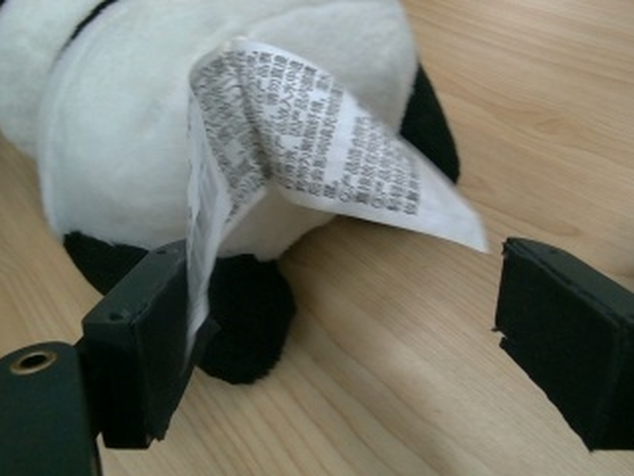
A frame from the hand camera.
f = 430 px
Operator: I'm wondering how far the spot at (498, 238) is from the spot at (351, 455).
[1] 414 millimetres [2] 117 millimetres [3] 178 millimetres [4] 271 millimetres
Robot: [2]
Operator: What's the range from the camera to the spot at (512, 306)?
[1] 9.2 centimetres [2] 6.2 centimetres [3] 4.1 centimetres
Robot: [1]
